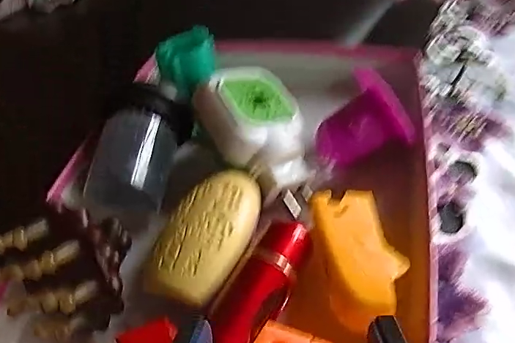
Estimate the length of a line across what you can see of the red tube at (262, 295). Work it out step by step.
True size ≈ 2.4 cm
Endpoints: (235, 275), (281, 309)
Size in the image = √((281 − 235)² + (309 − 275)²) = 57 px
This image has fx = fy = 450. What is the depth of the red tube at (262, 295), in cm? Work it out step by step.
Depth = focal length × true size / size in the image = 450 × 2.4 / 57 = 18.9 cm
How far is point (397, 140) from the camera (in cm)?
23.7
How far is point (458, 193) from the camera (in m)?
0.244
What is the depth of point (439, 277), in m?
0.206
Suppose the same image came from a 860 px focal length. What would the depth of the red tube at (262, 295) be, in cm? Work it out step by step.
Depth = focal length × true size / size in the image = 860 × 2.4 / 57 = 36.2 cm
